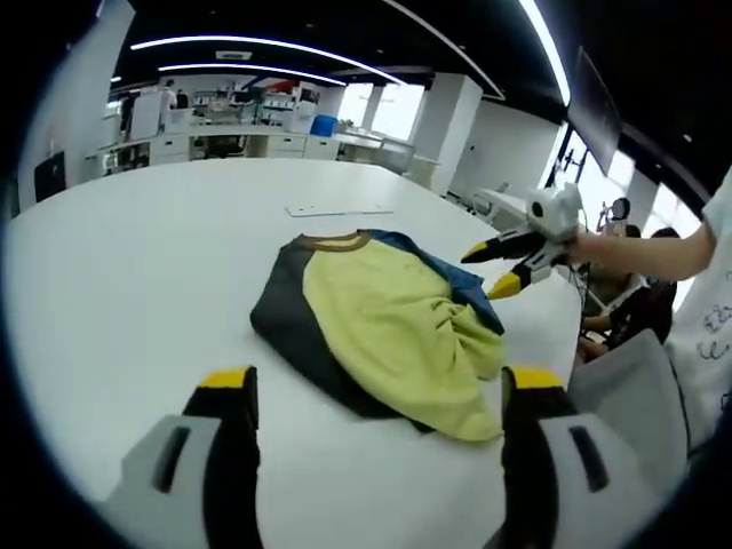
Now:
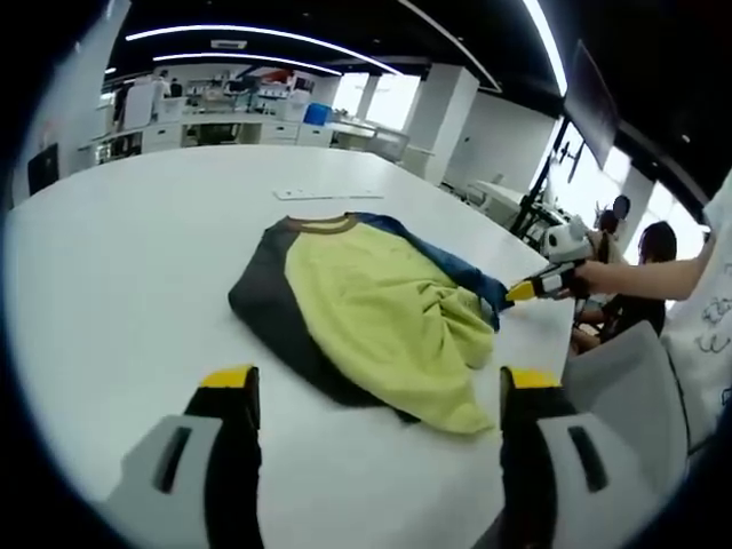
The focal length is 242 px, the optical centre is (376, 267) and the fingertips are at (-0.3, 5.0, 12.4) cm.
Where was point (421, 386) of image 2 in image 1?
[436, 398]
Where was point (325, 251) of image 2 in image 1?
[340, 269]
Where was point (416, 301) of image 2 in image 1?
[430, 318]
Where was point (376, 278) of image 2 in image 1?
[391, 296]
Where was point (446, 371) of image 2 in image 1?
[459, 383]
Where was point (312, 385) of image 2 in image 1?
[332, 399]
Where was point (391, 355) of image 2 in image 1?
[407, 369]
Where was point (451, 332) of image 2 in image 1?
[462, 346]
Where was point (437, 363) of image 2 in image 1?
[450, 376]
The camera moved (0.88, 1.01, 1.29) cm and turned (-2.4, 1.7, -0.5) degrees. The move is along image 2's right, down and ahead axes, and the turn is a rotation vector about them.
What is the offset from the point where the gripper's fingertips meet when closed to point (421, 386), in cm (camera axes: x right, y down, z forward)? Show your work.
Same point in image 1: (436, 398)
Lens distortion: too large to triangulate
Depth ≈ 18.4 cm
Right of the camera ≈ 3.8 cm
Down from the camera ≈ 10.0 cm
From the fingertips = (right, down, depth) − fingertips = (3.8, 10.0, 18.4) − (-0.3, 5.0, 12.4) = (4.1, 5.0, 6.0) cm
If I closed now, would that point be between the fingertips? no
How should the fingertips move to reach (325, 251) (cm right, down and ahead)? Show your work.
Same point in image 1: (340, 269)
Lens distortion: small
Corrected for the turn = (340, 269) rotated by (2.4, -1.7, 0.5) degrees = (333, 258)
Parallax in x = 333 − 325 = 8 px, too small to triangulate
Depth ≈ 34.0 cm
Right of the camera ≈ -7.4 cm
Down from the camera ≈ -2.4 cm
From the fingertips = (right, down, depth) − fingertips = (-7.4, -2.4, 34.0) − (-0.3, 5.0, 12.4) = (-7.1, -7.4, 21.6) cm
If I closed now, would that point be between the fingertips? no
